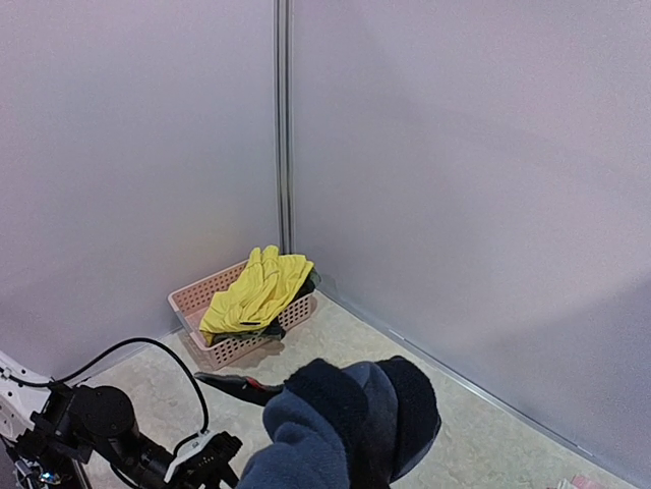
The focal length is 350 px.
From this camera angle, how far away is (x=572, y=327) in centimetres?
46.8

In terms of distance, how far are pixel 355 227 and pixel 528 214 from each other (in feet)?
1.26

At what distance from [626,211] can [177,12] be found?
815 millimetres

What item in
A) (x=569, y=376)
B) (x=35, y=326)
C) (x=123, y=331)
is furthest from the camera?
(x=123, y=331)

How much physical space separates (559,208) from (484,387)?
1.372 feet

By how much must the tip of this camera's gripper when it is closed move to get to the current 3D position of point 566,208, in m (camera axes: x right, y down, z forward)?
(0.349, -0.104, 0.332)

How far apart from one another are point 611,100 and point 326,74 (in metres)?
0.53

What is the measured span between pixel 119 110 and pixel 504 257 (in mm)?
729

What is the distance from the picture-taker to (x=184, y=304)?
78.7 centimetres

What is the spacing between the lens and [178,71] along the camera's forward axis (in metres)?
0.58

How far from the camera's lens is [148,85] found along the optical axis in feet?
1.79

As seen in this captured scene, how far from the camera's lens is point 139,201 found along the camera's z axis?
0.64 m

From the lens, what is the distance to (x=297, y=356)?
733 mm

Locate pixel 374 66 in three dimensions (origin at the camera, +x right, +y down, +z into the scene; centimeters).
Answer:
(8.7, -32.1, 57.3)

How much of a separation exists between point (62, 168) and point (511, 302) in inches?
33.02

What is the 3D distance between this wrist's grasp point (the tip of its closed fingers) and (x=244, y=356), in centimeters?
68.4

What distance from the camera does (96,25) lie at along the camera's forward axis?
0.42 m

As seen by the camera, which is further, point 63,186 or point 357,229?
point 357,229

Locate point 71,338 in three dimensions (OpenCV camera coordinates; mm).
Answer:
(-573, 214, 613)

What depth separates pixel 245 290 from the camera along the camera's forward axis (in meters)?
0.74

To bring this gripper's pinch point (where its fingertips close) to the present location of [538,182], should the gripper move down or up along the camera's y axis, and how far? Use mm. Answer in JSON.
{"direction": "up", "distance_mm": 142}

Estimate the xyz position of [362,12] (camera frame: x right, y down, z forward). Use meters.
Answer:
(0.065, -0.421, 0.537)

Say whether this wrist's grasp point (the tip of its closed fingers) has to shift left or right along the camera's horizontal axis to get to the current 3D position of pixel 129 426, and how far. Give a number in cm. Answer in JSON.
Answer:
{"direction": "left", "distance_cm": 19.0}

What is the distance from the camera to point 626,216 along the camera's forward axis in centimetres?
35.7

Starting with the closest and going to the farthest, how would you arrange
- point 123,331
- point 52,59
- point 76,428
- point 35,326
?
1. point 76,428
2. point 52,59
3. point 35,326
4. point 123,331

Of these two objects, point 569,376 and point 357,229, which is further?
point 357,229

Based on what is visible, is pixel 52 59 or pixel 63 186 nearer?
pixel 52 59
